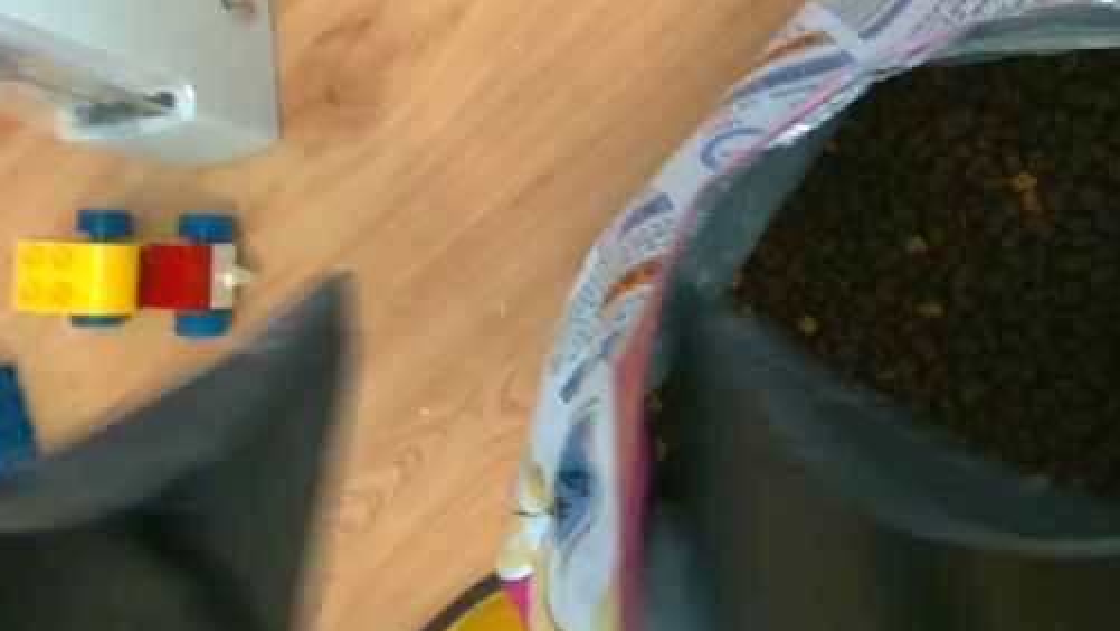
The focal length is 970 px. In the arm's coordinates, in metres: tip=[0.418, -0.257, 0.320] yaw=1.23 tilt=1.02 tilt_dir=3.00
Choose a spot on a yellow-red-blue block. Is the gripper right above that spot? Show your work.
Yellow-red-blue block: pixel (77, 276)
Going straight down, the gripper lands at: (717, 289)
Gap right in the image ≈ -0.275 m
Gap up in the image ≈ 0.002 m
Image right, in the arm's axes = (cos(yaw), sin(yaw)) = (cos(1.23), sin(1.23)) = (0.334, 0.942)
Image up, in the arm's axes = (-sin(yaw), cos(yaw)) = (-0.942, 0.334)
Move = gap right × image right + gap up × image up = -0.275 × (0.334, 0.942) + 0.002 × (-0.942, 0.334) = (-0.094, -0.258) m
New position = tip + move = (0.418, -0.257) + (-0.094, -0.258) = (0.324, -0.515) m
Length of the move = √((-0.094)² + (-0.258)²) = 0.275 m
Lined up (within 0.02 m)? 0.275 ≥ 0.02, so no
